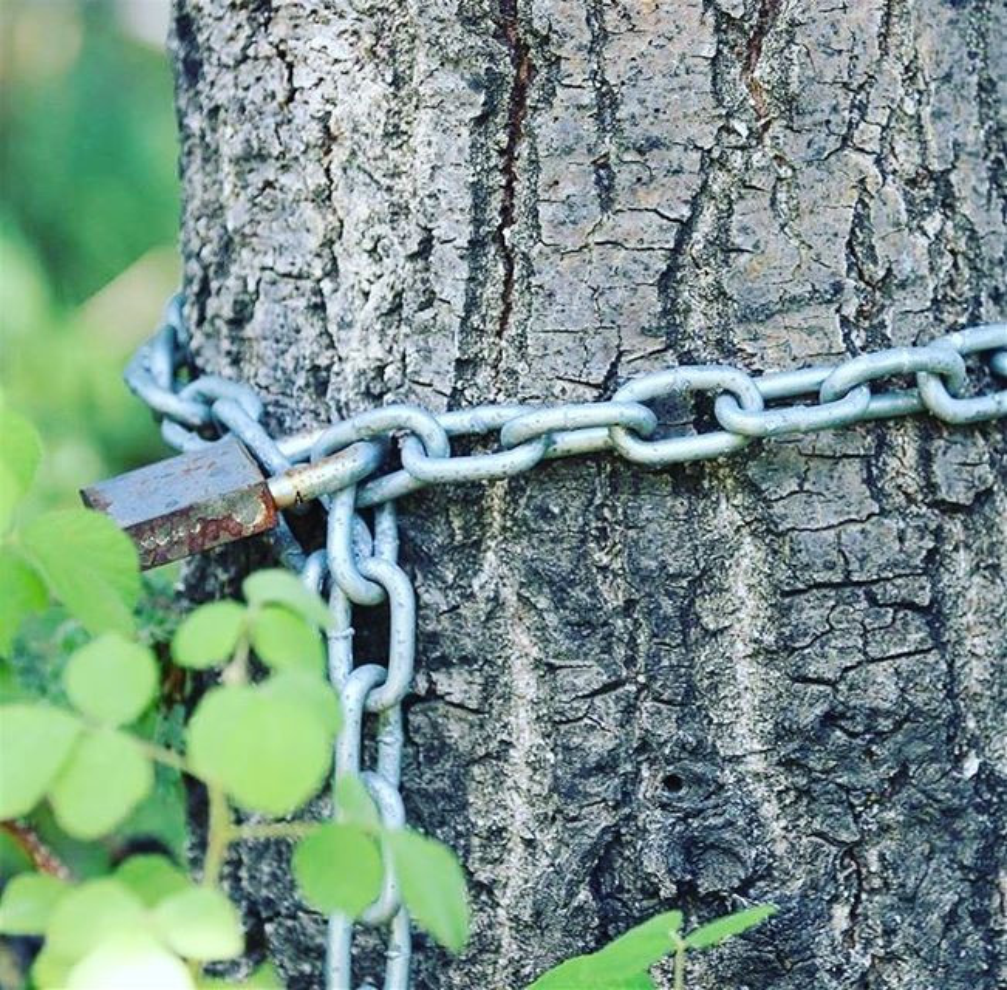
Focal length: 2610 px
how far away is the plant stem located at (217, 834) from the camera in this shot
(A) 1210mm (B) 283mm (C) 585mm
(C)

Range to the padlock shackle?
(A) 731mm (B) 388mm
(A)

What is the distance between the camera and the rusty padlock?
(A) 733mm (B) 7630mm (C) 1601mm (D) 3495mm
(A)

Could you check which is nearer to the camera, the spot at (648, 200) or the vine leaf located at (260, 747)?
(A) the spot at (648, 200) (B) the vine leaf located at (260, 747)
(B)

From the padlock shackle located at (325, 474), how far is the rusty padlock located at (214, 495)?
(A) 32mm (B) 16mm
(A)

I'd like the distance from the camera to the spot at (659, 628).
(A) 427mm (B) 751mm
(B)

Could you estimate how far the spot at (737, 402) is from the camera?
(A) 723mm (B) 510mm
(A)

